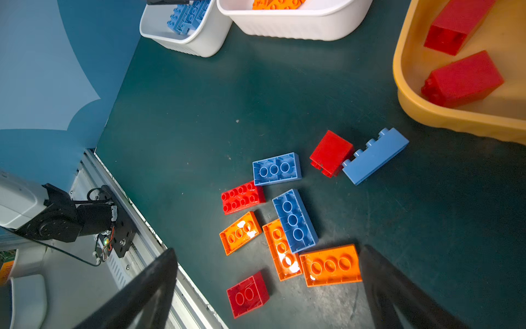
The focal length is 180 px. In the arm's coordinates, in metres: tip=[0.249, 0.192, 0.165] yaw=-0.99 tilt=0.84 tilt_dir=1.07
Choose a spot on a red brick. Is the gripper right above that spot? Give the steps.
Red brick: at (329, 154)
Going straight down, the gripper lands at: (321, 231)
Offset right in the image ≈ 0.021 m
Offset up in the image ≈ 0.083 m
Image right, in the arm's axes = (cos(yaw), sin(yaw)) = (cos(-0.99), sin(-0.99)) = (0.549, -0.836)
Image up, in the arm's axes = (-sin(yaw), cos(yaw)) = (0.836, 0.549)
Move = offset right × image right + offset up × image up = 0.021 × (0.549, -0.836) + 0.083 × (0.836, 0.549) = (0.081, 0.028) m
Goal = tip + move = (0.249, 0.192) + (0.081, 0.028) = (0.330, 0.220) m
Distance to move = √(0.081² + 0.028²) = 0.086 m
Lined up (within 0.02 m)? 0.086 ≥ 0.02, so no
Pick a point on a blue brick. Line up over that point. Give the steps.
Blue brick: at (375, 155)
Going straight down, the gripper lands at: (321, 231)
Offset right in the image ≈ 0.066 m
Offset up in the image ≈ 0.076 m
Image right, in the arm's axes = (cos(yaw), sin(yaw)) = (cos(-0.99), sin(-0.99)) = (0.549, -0.836)
Image up, in the arm's axes = (-sin(yaw), cos(yaw)) = (0.836, 0.549)
Move = offset right × image right + offset up × image up = 0.066 × (0.549, -0.836) + 0.076 × (0.836, 0.549) = (0.100, -0.013) m
Goal = tip + move = (0.249, 0.192) + (0.100, -0.013) = (0.349, 0.179) m
Distance to move = √(0.100² + (-0.013)²) = 0.101 m
Lined up to begin with (within 0.02 m)? 0.101 ≥ 0.02, so no
